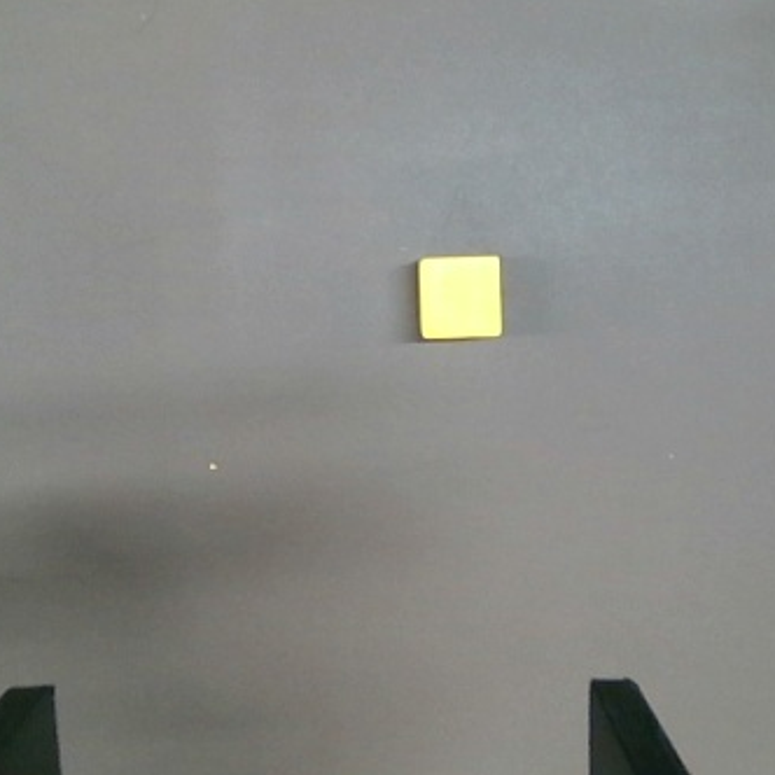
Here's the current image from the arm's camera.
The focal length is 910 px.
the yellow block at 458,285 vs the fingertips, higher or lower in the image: higher
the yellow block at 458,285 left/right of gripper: right
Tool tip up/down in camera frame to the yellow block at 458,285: up
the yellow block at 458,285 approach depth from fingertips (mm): 411
